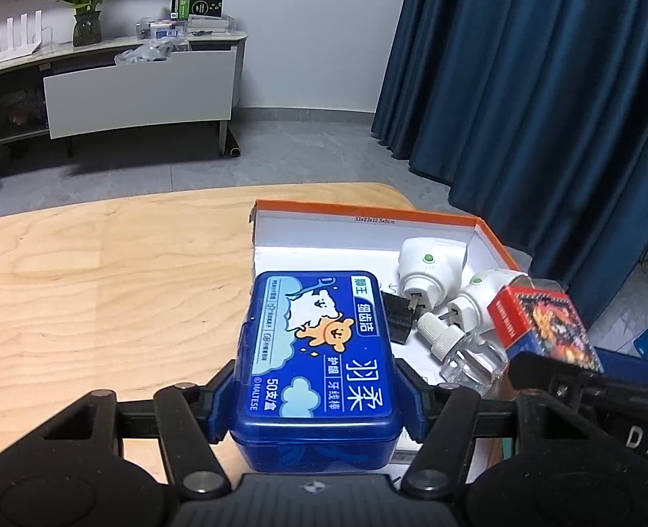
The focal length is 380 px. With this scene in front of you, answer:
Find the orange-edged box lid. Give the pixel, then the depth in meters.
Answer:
(365, 218), 0.344 meters

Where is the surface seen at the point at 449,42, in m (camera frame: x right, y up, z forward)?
(0.476, 0.842, 1.218)

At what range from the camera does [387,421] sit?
11.7 centimetres

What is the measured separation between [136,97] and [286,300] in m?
1.103

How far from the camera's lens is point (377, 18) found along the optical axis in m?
1.461

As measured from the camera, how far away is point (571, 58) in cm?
81.4

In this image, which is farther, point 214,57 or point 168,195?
point 214,57

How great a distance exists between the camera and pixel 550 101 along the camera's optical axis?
915 millimetres

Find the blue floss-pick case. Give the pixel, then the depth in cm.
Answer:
[317,366], 13.5 cm

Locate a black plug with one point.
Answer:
[398,320]

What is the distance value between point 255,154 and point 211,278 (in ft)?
3.886

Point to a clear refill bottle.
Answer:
(465, 354)

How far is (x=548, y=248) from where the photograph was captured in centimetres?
105.5

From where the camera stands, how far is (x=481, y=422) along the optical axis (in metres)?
0.089

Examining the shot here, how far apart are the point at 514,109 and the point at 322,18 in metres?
0.897

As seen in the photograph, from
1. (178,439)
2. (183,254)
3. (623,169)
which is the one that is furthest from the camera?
(623,169)

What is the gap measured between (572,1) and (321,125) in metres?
1.272

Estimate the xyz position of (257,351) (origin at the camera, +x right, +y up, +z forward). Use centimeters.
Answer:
(-2.5, -3.3, 14.1)

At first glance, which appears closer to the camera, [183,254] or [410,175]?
[183,254]

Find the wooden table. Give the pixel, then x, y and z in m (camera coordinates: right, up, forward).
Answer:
[64, 300], at (-0.205, -0.027, 0.251)

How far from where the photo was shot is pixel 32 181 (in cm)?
104.8

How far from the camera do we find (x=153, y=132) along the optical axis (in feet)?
4.658
